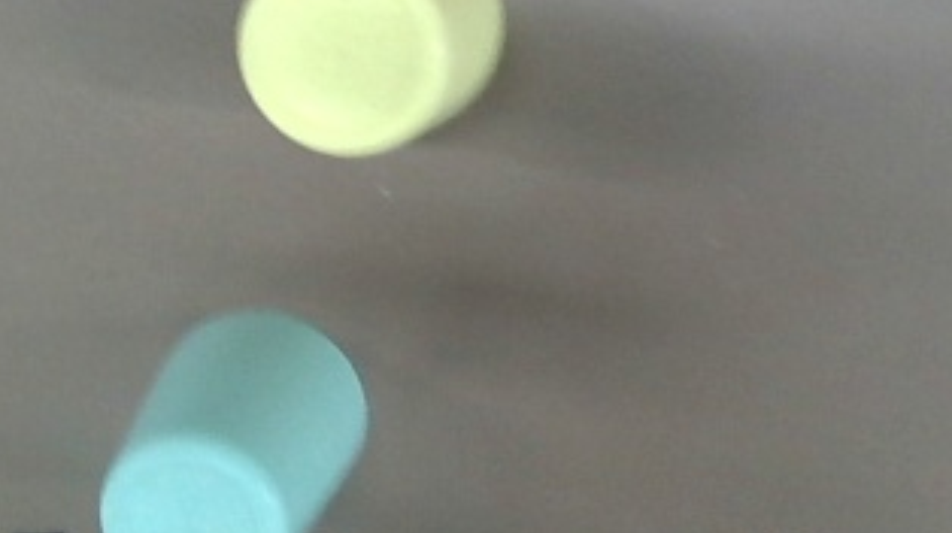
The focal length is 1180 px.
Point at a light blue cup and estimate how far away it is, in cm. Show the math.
Location: (250, 425)
Edge pixels: (144, 410), (318, 514)
Size in pixels = sqrt((318 - 144)^2 + (514 - 410)^2) = 203 px
Actual size ≈ 6.3 cm
Depth = focal length * actual size / size in pixels = 1180 * 6.3 / 203 = 36.6 cm
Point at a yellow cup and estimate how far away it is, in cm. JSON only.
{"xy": [371, 25], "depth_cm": 30.9}
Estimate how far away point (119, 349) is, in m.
0.42
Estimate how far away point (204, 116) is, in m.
0.40
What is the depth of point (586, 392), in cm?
41.4
